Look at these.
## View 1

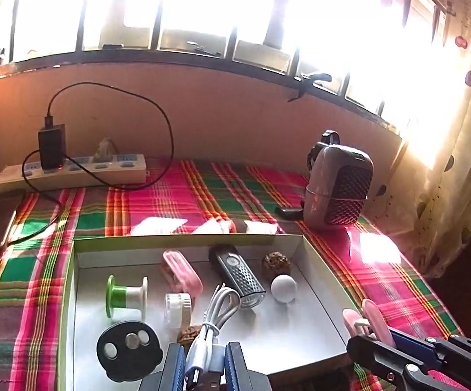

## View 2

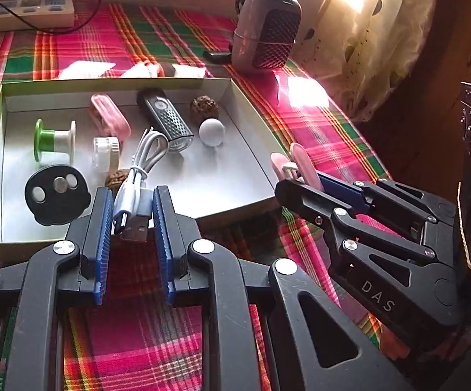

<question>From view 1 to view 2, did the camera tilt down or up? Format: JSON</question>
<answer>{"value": "down"}</answer>
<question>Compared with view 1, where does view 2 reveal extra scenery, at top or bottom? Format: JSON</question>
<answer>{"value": "bottom"}</answer>
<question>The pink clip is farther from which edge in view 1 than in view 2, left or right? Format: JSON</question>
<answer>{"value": "left"}</answer>
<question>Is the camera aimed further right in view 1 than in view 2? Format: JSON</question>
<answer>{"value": "no"}</answer>
